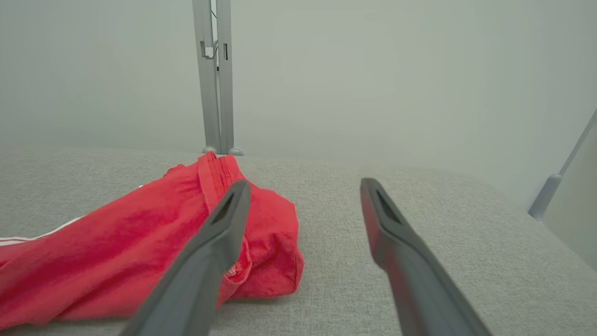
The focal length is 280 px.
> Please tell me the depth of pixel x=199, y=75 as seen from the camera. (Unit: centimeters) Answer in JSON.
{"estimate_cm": 65.7}
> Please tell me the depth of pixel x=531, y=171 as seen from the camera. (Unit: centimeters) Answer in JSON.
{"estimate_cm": 79.2}
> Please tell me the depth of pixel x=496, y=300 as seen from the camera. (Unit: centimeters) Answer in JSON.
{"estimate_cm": 24.5}
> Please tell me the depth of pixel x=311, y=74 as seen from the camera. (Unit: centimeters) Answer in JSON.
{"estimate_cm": 66.1}
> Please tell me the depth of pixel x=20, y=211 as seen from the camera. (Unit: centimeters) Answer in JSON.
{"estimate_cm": 27.4}
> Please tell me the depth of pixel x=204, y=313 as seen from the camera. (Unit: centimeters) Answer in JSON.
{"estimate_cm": 6.8}
